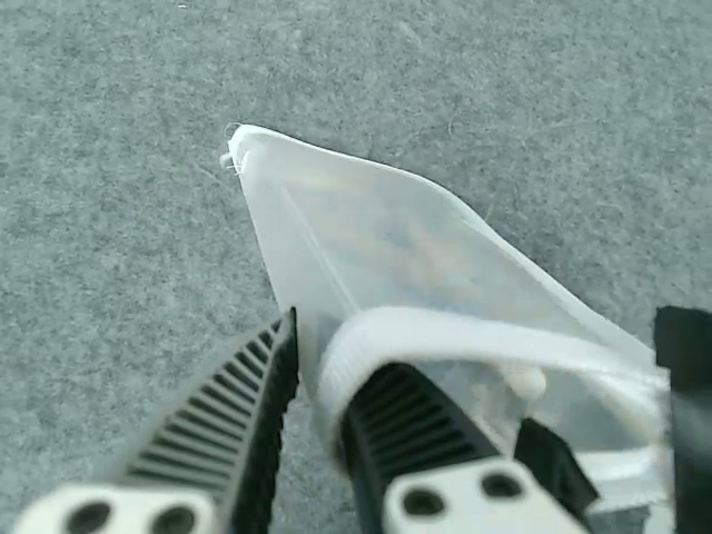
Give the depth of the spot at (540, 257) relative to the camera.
34.0 cm
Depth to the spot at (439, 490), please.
7.3 cm
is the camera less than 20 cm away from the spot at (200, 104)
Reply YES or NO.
NO
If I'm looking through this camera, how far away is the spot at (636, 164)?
38.0 cm
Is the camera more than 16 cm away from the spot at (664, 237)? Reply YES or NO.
YES
